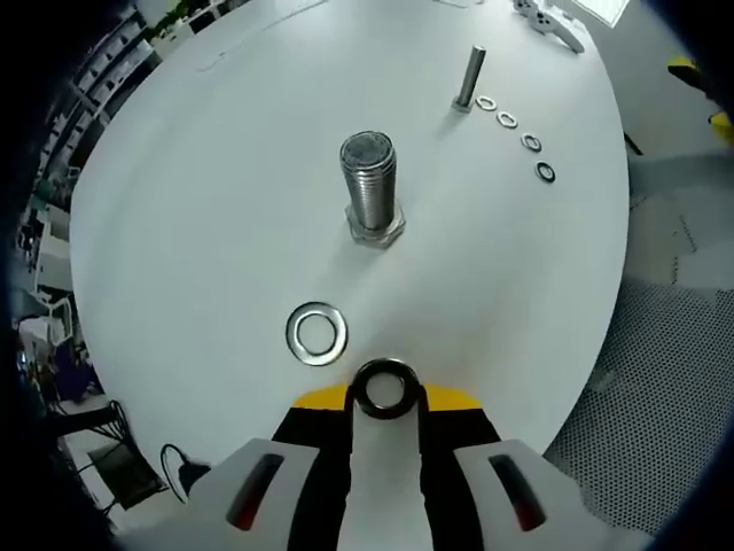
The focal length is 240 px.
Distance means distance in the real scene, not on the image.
The vector from pixel (328,175) to pixel (309,386) has a length of 130mm.
The vector from pixel (392,456) to pixel (524,141) has a length of 244mm.
The vector from pixel (410,115) to pixel (424,342) has a length of 159mm.
Pixel (424,342) appears at a camera distance of 128mm.
The depth of pixel (524,141) is 147mm.
The estimated depth of pixel (392,456) from the camera is 118mm.
From where the picture was taken, pixel (328,175) is about 145mm away.
